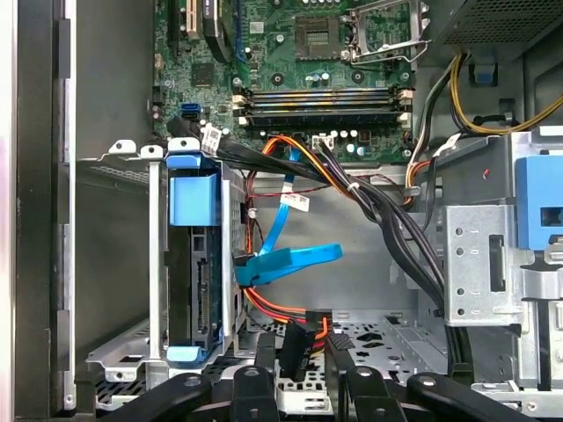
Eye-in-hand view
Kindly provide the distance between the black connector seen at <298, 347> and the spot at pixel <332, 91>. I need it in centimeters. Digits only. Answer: 24.0
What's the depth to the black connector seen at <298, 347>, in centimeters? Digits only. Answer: 15.7
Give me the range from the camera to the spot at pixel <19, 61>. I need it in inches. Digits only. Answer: 6.9
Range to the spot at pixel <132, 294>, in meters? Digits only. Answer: 0.286
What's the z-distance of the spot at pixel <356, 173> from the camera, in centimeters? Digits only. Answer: 33.2
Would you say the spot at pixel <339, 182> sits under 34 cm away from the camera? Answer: yes
